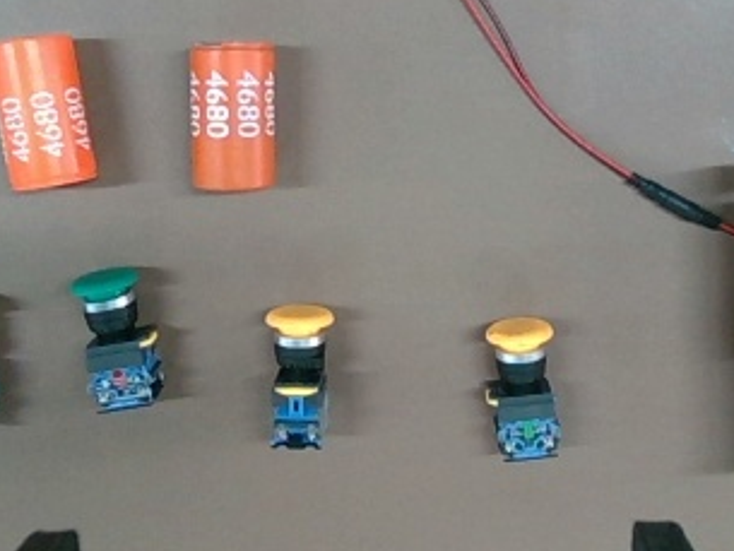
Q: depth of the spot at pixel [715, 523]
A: roughly 0.580 m
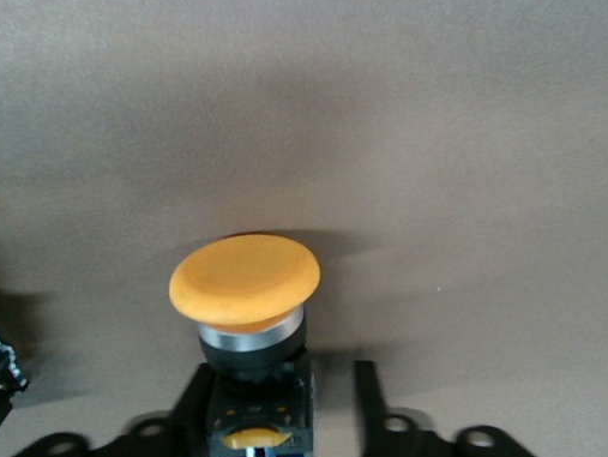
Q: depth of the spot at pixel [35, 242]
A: roughly 0.140 m
